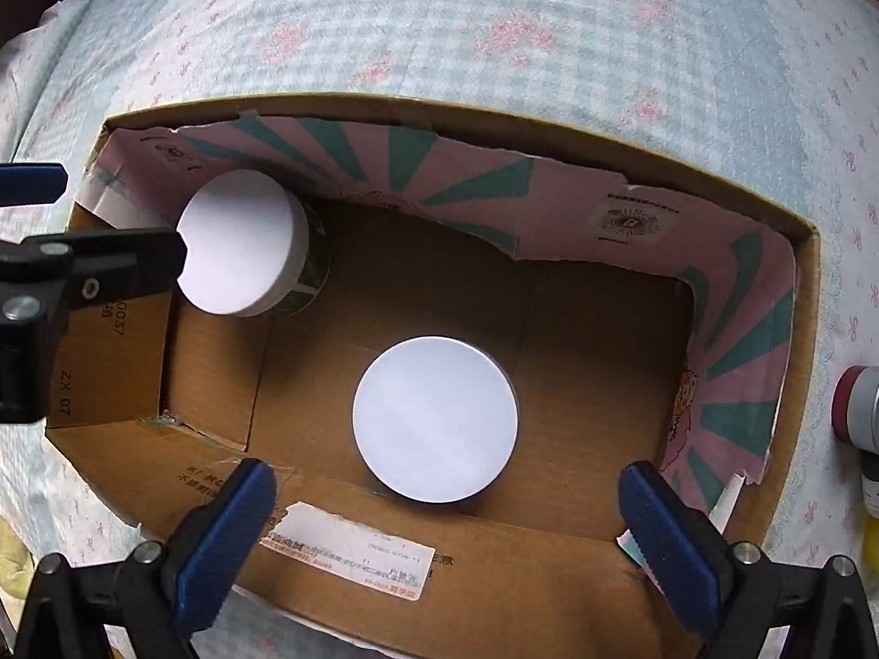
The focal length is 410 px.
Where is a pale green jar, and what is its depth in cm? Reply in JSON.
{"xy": [436, 418], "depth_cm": 16.1}
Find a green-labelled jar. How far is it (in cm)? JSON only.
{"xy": [240, 252], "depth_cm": 16.2}
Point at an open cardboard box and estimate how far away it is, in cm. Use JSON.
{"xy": [509, 620], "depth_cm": 12.4}
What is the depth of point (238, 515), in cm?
8.7
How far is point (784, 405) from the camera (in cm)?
9.1
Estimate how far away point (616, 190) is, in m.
0.112
